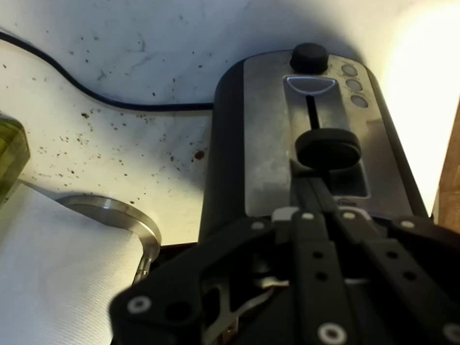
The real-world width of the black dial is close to 3 centimeters.
